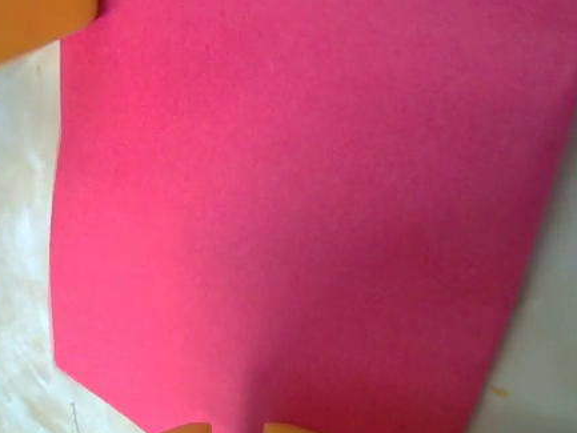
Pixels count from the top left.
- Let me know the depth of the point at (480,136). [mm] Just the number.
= 60
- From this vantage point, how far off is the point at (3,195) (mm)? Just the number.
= 134
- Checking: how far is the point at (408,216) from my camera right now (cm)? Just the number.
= 6.7
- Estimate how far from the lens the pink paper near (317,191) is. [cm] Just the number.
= 7.4
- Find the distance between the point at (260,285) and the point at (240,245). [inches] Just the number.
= 0.3
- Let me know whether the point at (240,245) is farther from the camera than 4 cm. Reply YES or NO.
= YES
